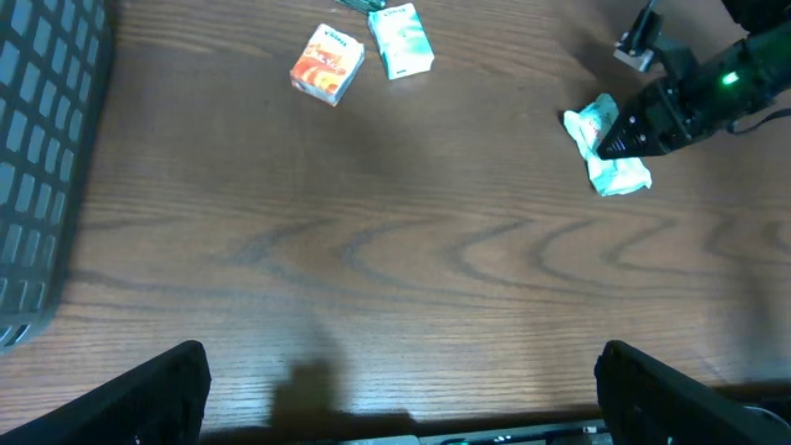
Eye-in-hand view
breadth of the orange box (centimeters)	5.5
the orange box depth estimate (centimeters)	41.4
